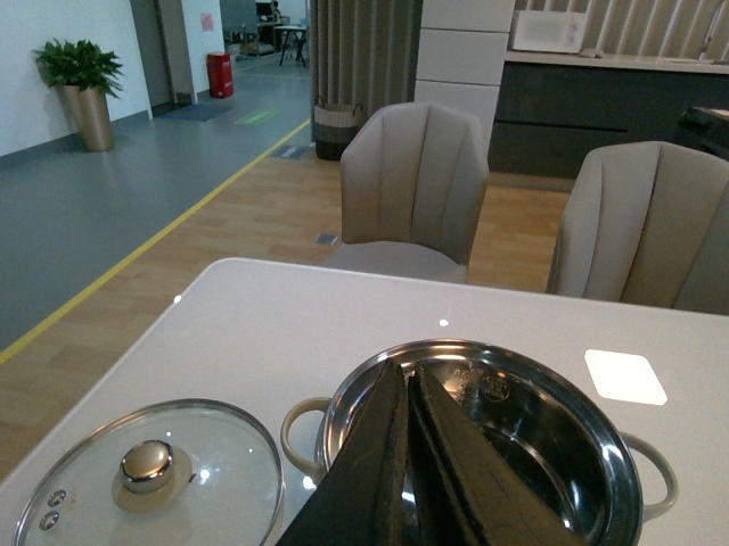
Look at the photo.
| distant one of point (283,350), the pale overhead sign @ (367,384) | Not found. |
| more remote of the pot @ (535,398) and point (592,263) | Point (592,263). |
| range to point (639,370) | 646 mm. |
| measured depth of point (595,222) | 1103 mm. |
